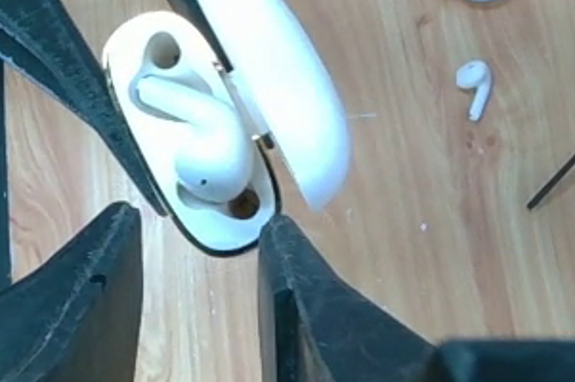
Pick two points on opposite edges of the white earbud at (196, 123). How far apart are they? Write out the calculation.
Real size ≈ 2.7 cm
Edges: (174, 81), (235, 198)
Size in the image = sqrt((235 - 174)^2 + (198 - 81)^2) = 132 px
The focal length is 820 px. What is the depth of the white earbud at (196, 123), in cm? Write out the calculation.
Distance from the camera = focal length * real size / size in the image = 820 * 2.7 / 132 = 16.8 cm
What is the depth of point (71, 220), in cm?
48.0
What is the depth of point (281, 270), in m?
0.111
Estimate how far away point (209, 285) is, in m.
0.452
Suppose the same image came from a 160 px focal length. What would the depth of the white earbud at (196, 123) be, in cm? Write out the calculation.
Distance from the camera = focal length * real size / size in the image = 160 * 2.7 / 132 = 3.3 cm
